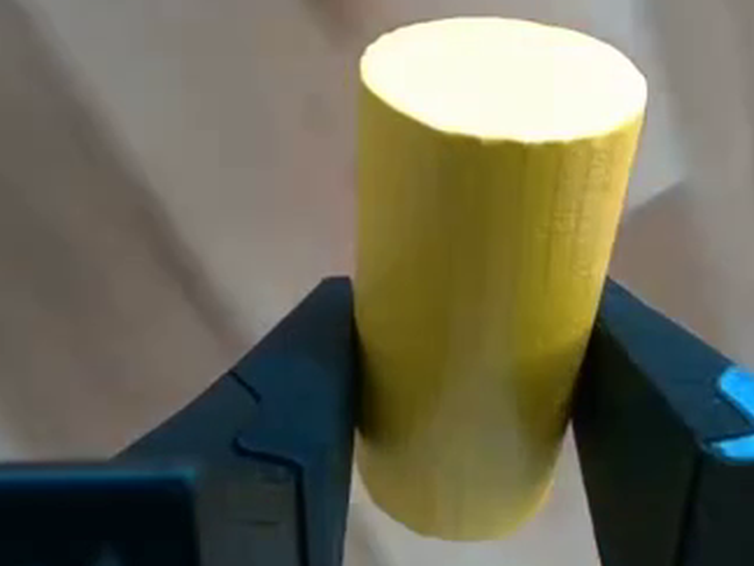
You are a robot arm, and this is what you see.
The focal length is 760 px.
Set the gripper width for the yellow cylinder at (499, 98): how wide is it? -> 2.6 cm
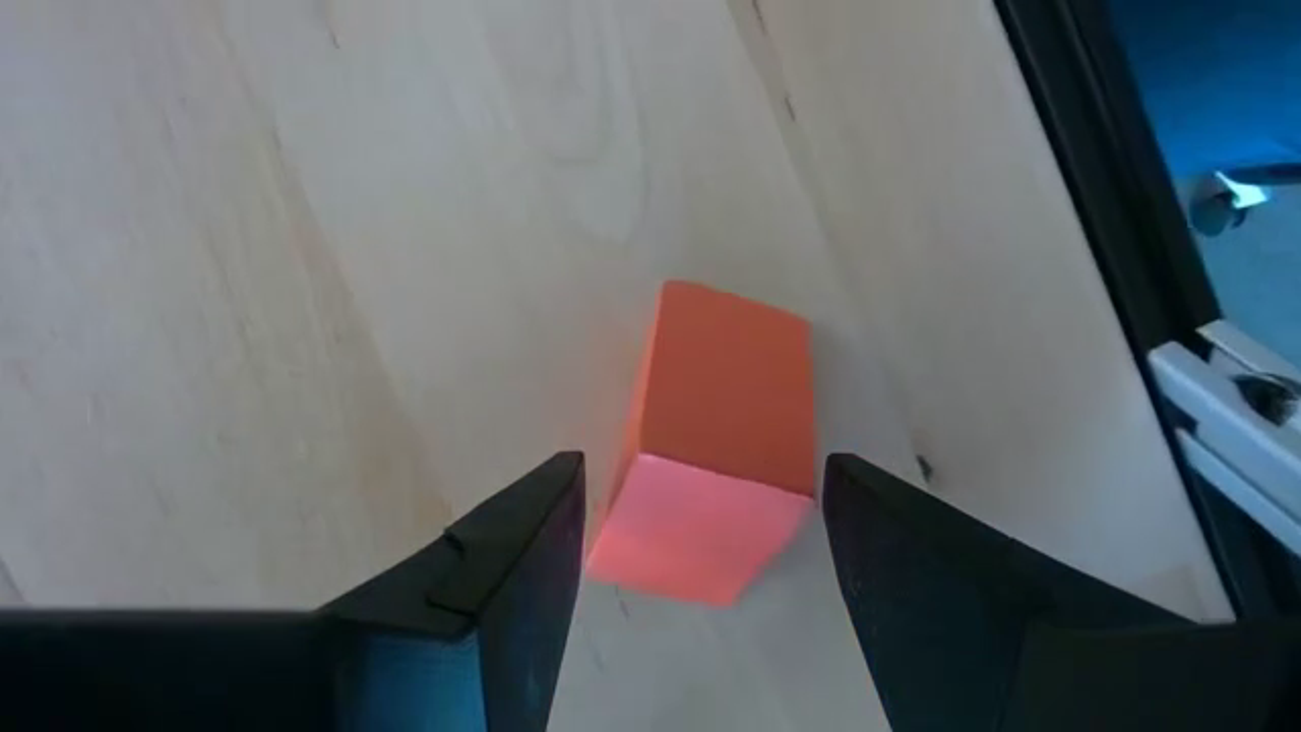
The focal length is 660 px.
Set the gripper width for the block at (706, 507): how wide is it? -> 3.0 cm
